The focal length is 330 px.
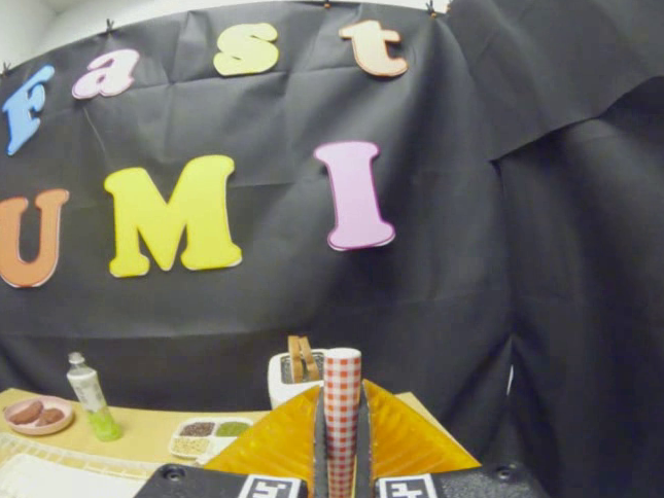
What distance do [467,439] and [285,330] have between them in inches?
29.28

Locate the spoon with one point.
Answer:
[342,378]

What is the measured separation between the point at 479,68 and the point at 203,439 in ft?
4.343

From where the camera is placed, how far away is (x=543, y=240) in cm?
70.6

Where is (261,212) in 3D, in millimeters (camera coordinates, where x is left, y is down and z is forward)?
(173, -104, 804)

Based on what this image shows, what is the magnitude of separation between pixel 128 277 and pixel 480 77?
120.7 centimetres

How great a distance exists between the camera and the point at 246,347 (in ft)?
2.498

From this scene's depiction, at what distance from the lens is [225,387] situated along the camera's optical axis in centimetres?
73.9

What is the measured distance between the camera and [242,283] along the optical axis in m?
0.777

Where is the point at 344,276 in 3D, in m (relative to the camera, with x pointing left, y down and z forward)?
(-0.030, 0.078, 0.824)

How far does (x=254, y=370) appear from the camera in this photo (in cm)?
75.8

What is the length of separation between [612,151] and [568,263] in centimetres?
31.4

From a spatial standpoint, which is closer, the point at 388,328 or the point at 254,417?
the point at 254,417

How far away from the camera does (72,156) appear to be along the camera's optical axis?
0.694 meters

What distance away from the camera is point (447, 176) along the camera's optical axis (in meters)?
0.886

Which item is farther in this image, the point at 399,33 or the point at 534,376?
the point at 399,33

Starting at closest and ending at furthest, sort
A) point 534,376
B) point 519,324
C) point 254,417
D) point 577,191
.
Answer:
1. point 577,191
2. point 254,417
3. point 534,376
4. point 519,324

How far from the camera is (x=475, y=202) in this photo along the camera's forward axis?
2.854 feet
